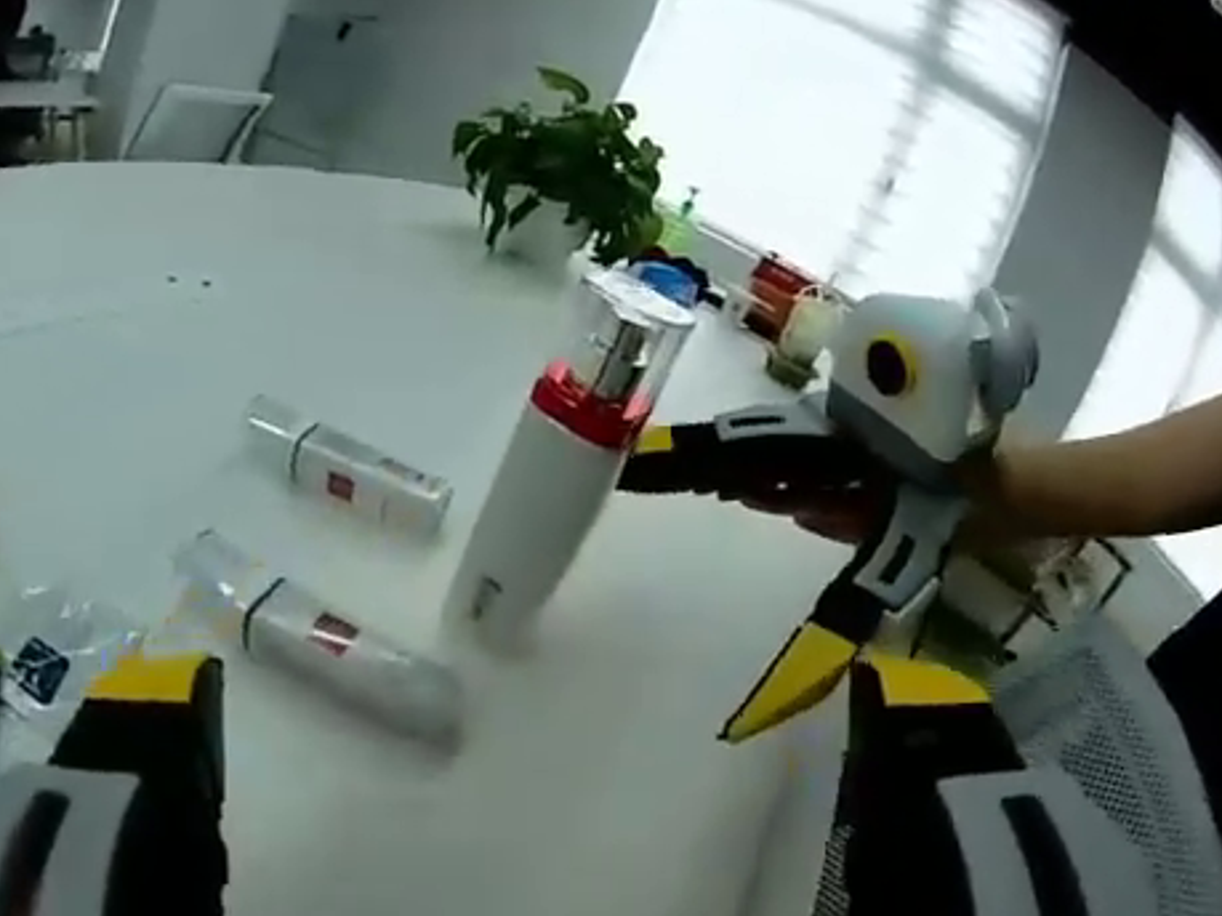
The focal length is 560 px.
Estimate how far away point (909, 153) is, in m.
1.756
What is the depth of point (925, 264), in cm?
184.4
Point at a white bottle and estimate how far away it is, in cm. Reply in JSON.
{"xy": [595, 395], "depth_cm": 18.6}
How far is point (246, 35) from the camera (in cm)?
205.2
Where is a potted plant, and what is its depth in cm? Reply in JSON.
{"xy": [560, 177], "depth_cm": 80.6}
